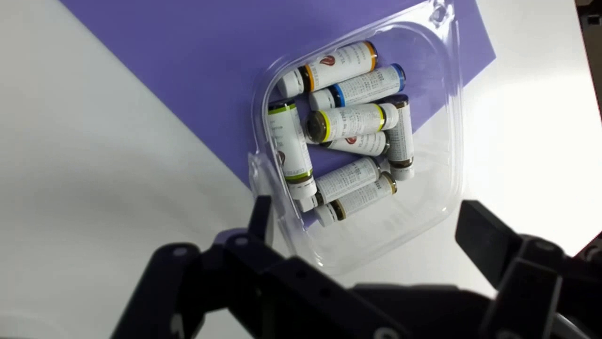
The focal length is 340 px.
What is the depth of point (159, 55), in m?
0.241
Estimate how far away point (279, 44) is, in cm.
26.5
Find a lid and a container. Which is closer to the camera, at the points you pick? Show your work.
Lid: pixel (320, 98), depth: about 26.8 cm
Container: pixel (412, 36), depth: about 29.9 cm
Comparison: 26.8 < 29.9
Closer: lid
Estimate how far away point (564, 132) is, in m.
0.407
